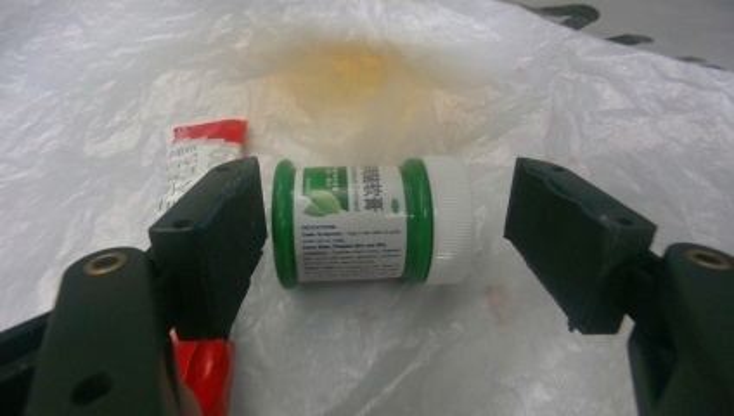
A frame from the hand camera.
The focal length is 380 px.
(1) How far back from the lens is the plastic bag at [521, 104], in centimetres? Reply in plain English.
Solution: The plastic bag at [521, 104] has a depth from the camera of 18 cm.
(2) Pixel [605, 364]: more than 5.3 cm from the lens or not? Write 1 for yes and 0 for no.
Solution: 1
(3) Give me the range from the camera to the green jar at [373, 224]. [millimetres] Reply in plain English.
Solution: The green jar at [373, 224] has a depth from the camera of 104 mm.
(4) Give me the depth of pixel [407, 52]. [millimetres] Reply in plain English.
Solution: From where the picture was taken, pixel [407, 52] is about 196 mm away.
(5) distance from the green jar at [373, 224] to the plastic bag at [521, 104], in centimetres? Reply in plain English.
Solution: The straight-line distance between the green jar at [373, 224] and the plastic bag at [521, 104] is 12 cm.
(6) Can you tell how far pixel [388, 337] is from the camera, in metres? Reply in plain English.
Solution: Relative to the camera, pixel [388, 337] sits at a depth of 0.12 m.
